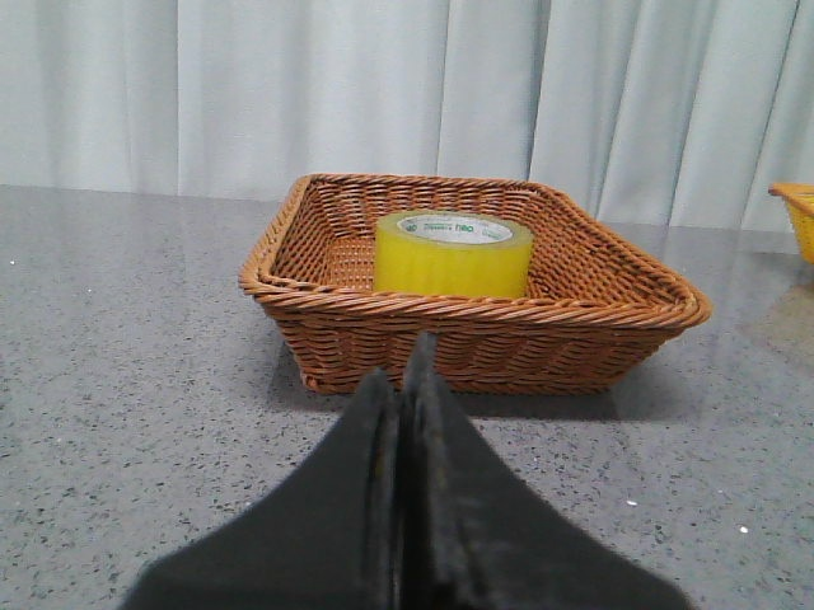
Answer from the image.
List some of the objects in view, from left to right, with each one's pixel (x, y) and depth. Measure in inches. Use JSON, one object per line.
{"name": "yellow tape roll", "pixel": [424, 252], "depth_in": 15.6}
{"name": "brown wicker basket", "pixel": [597, 305], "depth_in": 12.0}

